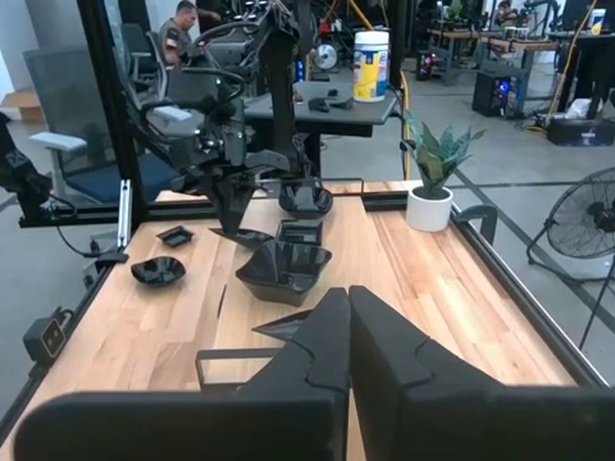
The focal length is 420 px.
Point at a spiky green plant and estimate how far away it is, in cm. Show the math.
Location: (438, 155)
Edges: (427, 199), (442, 134)
Apparent size = √((442 - 427)² + (199 - 134)²) = 67 px
Real size ≈ 14.4 cm
Depth = focal length · real size / apparent size = 420 · 14.4 / 67 = 90.3 cm
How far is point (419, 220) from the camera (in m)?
0.909
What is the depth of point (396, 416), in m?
0.065
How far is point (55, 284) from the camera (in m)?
2.135
